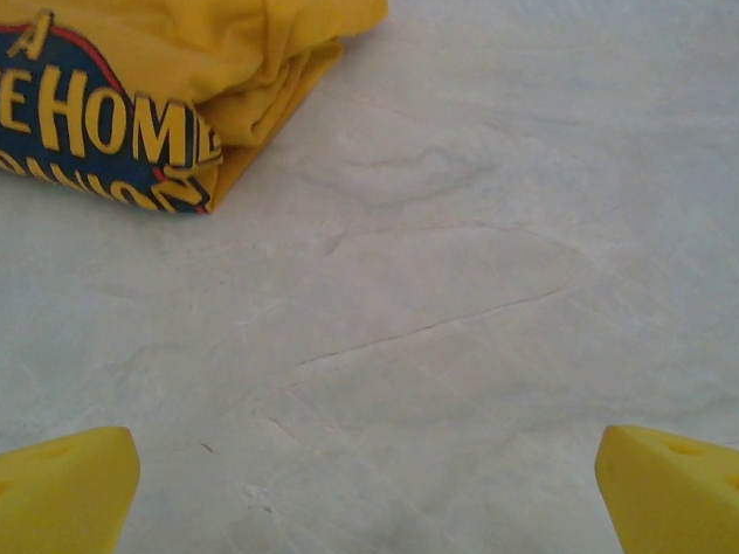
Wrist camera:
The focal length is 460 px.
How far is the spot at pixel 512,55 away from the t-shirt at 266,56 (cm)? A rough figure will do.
14 cm
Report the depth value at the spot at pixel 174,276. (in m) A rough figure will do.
0.18 m
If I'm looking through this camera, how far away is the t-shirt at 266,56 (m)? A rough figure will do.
0.20 m
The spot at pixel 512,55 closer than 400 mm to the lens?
yes
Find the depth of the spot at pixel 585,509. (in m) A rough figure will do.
0.13 m
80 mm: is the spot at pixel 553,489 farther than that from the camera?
yes
